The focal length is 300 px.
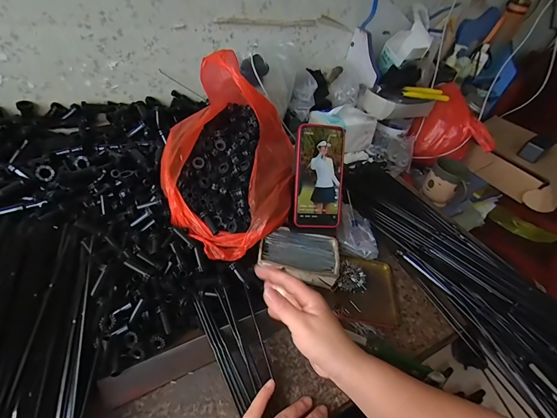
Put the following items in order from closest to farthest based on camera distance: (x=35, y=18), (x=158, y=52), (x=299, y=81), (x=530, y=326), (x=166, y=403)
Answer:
(x=166, y=403), (x=530, y=326), (x=35, y=18), (x=158, y=52), (x=299, y=81)

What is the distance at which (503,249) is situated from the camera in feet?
5.07

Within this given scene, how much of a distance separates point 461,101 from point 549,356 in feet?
2.29

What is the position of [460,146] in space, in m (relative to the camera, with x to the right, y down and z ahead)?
(0.504, -0.173, 0.837)

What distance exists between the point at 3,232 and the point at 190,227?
219mm

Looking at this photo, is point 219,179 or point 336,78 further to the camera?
point 336,78

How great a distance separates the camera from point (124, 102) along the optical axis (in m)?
0.65

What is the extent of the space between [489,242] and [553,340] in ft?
4.41

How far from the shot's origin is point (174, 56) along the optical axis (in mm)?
642

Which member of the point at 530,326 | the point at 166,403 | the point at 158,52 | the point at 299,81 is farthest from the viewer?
the point at 299,81

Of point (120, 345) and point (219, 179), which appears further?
point (219, 179)

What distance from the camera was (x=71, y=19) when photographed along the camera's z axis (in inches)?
20.43

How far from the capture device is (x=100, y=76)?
0.60m

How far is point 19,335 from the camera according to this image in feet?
1.01

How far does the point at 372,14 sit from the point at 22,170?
86.9 cm

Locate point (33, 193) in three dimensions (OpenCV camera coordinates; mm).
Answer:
(-373, -23, 461)

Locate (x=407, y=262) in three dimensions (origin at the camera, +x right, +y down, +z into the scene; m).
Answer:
(0.231, 0.095, 0.541)

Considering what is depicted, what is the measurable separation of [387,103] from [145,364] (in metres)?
0.72

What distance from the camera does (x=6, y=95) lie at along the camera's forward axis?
543mm

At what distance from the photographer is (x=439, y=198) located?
78.7 centimetres

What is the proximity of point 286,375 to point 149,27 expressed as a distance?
2.123 ft

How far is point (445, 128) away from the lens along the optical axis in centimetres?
84.2

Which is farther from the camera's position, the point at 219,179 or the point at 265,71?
the point at 265,71
